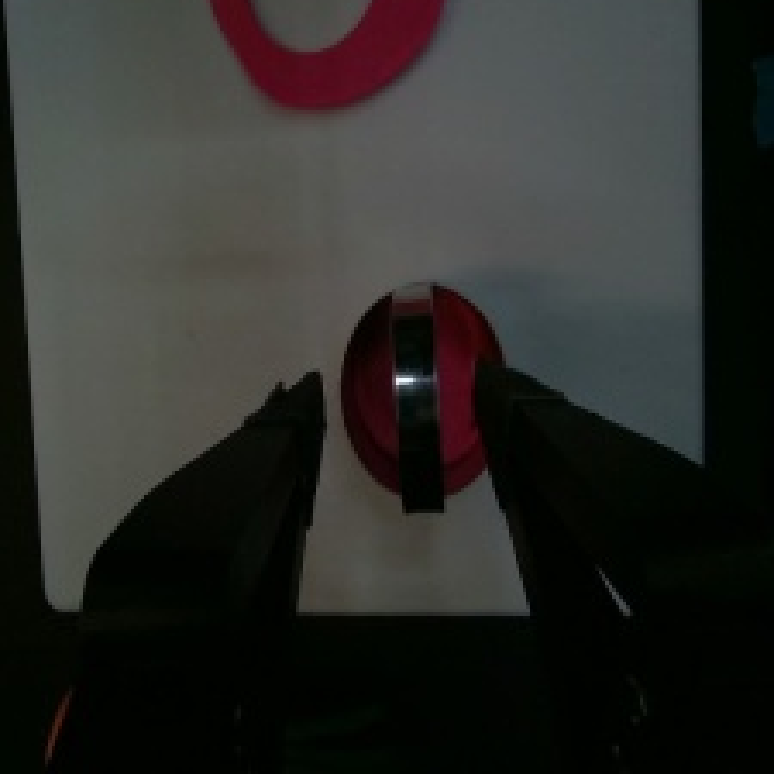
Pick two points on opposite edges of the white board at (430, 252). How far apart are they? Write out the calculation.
Real size: about 24.8 cm
Edges: (25, 252), (700, 252)
Apparent size = 700 - 25 = 675 px
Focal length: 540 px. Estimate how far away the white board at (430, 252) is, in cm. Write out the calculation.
Distance = focal length * real size / apparent size = 540 * 24.8 / 675 = 19.8 cm
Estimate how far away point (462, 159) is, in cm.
18.9
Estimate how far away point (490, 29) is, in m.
0.186
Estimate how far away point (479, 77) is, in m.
0.187
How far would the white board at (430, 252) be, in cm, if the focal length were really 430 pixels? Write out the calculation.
Distance = focal length * real size / apparent size = 430 * 24.8 / 675 = 15.8 cm
